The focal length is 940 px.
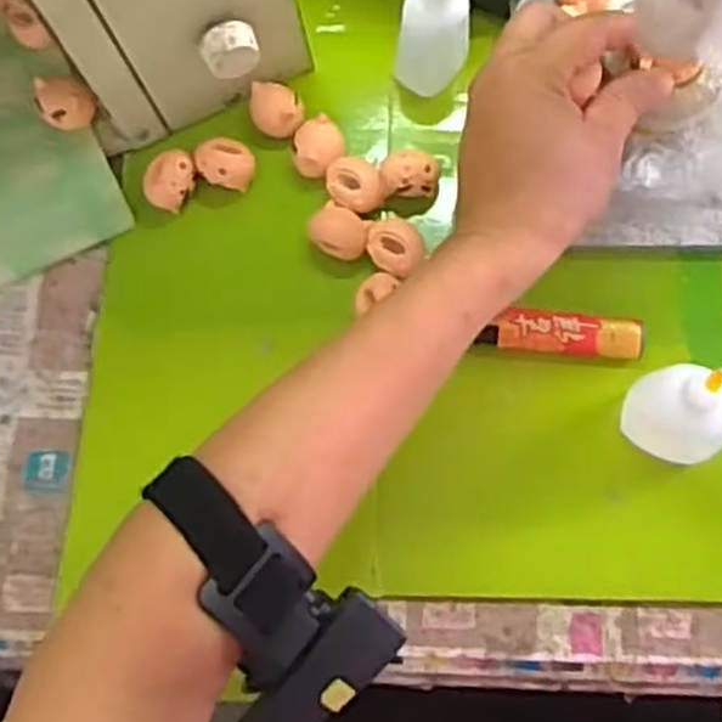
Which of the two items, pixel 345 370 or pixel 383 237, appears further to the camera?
pixel 383 237

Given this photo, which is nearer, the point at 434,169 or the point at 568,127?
the point at 568,127

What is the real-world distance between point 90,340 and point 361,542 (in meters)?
0.169

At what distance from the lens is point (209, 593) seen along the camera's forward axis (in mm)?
333

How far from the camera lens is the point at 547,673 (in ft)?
1.416

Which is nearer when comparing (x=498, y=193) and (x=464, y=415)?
(x=498, y=193)

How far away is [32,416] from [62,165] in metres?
0.127

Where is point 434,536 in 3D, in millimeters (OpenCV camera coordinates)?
(35, 81, 445)

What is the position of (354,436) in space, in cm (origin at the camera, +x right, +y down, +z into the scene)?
(-0.2, 2.8, 36.4)

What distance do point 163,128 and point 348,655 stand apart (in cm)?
28.4

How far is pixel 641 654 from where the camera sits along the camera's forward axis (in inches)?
16.71

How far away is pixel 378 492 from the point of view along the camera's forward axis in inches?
17.68

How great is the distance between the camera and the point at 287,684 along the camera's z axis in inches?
14.14

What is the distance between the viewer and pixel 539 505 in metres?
0.447

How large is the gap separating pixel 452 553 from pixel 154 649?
16.5 centimetres

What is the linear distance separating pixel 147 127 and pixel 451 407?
212 mm

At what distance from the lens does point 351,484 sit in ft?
1.204

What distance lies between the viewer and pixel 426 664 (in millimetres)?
434

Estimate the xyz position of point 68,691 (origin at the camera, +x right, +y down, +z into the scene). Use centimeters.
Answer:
(-9.0, 10.2, 31.0)

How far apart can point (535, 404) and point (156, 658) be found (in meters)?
0.213

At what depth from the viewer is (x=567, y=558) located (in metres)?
0.443
